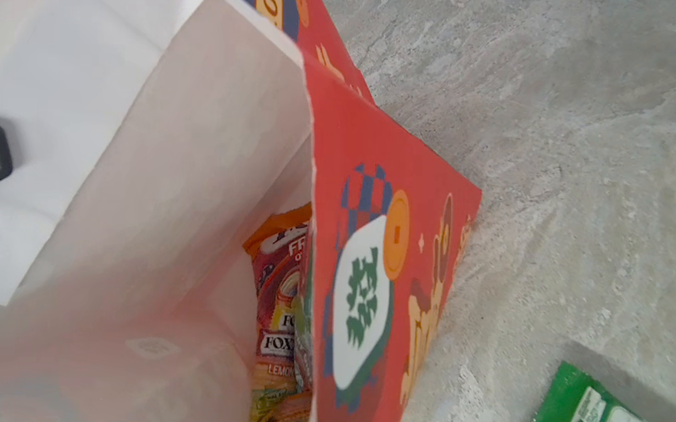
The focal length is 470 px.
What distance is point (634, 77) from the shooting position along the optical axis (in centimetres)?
31.5

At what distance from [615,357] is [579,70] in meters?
0.177

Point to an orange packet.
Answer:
[278, 324]

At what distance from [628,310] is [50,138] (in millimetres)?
310

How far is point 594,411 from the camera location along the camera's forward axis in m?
0.264

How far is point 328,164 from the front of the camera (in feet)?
0.345

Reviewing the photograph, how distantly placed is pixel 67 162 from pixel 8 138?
0.019 m

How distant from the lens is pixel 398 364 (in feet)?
0.493

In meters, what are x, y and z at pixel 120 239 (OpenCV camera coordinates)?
(-0.094, 0.011, 0.196)

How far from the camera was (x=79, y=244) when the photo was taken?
0.179m

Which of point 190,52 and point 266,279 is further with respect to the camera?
point 266,279

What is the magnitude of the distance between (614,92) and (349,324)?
0.291 metres

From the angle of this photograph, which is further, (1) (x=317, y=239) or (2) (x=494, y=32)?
(2) (x=494, y=32)

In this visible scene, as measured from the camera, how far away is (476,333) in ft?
1.031

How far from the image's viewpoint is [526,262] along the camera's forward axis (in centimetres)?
31.4

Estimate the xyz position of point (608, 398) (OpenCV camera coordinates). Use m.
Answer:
(0.145, 0.094, 0.265)

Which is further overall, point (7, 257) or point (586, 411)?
point (586, 411)

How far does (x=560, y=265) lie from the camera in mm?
306
